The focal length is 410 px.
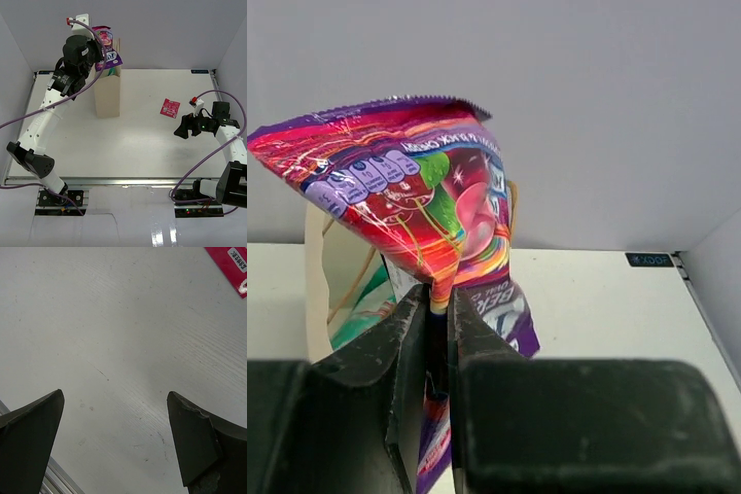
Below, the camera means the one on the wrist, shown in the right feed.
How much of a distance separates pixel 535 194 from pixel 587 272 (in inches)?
8.40

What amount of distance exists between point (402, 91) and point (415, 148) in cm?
36.7

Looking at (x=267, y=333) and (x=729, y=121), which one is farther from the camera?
(x=729, y=121)

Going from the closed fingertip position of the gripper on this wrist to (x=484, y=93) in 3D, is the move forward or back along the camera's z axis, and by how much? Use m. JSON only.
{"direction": "forward", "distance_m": 0.341}

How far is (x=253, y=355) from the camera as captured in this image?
51.4cm

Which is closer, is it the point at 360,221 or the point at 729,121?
the point at 360,221

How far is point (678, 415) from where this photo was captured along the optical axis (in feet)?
0.106

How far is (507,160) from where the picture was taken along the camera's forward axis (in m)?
0.590

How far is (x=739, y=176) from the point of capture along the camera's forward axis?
731mm

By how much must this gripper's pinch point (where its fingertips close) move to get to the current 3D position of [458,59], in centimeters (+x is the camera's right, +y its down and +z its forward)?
(-2.0, -22.7, 29.9)

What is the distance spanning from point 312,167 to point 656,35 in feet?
1.587

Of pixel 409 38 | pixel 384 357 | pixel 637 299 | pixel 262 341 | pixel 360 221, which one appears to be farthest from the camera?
pixel 637 299

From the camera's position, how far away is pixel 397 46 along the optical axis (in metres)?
0.420

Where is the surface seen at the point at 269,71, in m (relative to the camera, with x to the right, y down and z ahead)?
(-0.239, -0.187, 0.407)

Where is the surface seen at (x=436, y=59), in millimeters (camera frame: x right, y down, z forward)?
(-63, -207, 441)

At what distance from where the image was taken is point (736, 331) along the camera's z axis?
2.674 feet

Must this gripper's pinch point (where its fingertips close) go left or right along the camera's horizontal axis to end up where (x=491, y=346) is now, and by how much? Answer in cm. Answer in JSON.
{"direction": "right", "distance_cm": 1.9}

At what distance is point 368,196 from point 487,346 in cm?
6.0

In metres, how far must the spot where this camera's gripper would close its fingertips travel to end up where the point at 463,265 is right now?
0.014

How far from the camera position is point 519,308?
187mm

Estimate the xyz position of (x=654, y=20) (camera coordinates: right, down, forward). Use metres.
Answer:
(0.176, -0.249, 0.461)

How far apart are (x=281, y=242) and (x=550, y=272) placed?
1.550 ft

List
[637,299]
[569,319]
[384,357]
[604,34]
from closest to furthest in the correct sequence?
1. [384,357]
2. [604,34]
3. [569,319]
4. [637,299]

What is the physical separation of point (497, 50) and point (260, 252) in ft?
1.507

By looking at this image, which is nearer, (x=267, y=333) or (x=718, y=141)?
(x=267, y=333)

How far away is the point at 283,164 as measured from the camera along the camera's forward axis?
112 mm

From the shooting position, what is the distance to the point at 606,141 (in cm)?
59.7
